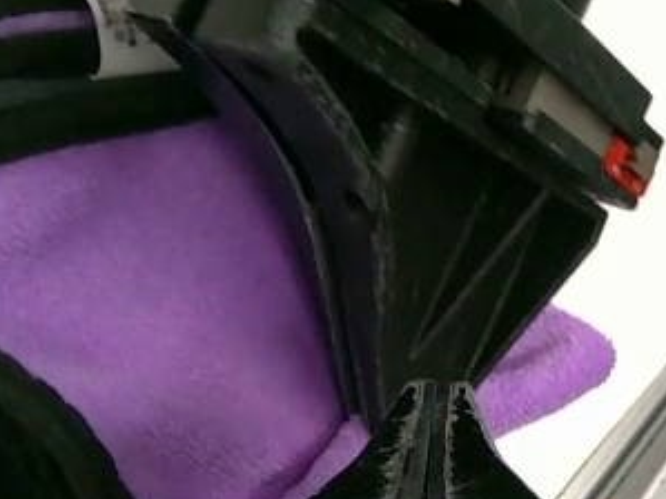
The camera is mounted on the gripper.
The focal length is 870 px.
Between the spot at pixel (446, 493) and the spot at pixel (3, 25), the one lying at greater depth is the spot at pixel (3, 25).
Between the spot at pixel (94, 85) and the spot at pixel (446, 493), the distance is 5 in.
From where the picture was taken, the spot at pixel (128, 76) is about 8 in away.
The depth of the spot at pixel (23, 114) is 7 in.
